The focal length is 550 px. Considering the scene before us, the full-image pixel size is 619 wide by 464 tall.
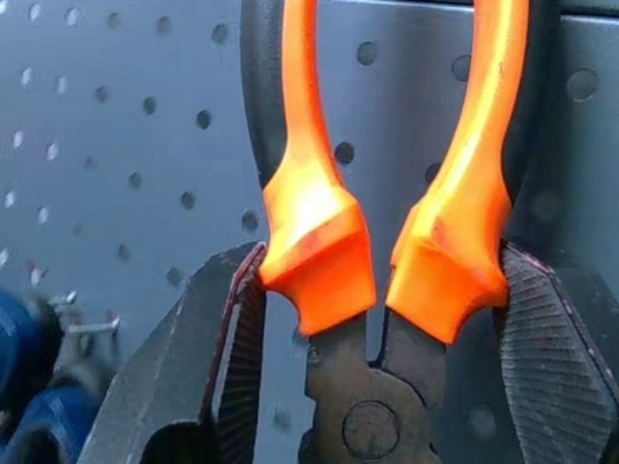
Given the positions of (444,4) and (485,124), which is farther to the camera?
(444,4)

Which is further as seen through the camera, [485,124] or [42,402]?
[42,402]

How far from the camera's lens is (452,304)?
0.083m

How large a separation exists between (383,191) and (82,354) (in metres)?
0.121

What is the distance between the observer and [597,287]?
2.89 inches

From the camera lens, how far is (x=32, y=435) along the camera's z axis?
160mm

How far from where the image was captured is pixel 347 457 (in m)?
0.085

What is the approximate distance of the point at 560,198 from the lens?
0.111 m

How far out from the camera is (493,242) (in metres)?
0.084

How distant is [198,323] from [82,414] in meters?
0.106

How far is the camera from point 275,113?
0.284ft

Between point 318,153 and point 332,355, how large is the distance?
0.032 meters

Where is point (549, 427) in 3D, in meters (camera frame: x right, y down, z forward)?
(0.032, 0.026, 0.072)

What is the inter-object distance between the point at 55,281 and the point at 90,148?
5.1cm

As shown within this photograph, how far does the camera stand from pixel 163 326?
2.91 inches

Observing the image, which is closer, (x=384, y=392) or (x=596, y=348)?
(x=596, y=348)

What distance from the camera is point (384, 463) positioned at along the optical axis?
84mm

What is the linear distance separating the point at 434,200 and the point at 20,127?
0.182 m

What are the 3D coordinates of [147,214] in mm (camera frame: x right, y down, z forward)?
(-51, -5, 171)

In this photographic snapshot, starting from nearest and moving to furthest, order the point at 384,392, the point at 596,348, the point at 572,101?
1. the point at 596,348
2. the point at 384,392
3. the point at 572,101

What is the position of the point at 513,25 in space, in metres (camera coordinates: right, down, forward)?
(0.032, -0.032, 0.082)

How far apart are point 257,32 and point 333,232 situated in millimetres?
35

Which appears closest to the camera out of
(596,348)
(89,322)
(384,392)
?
(596,348)
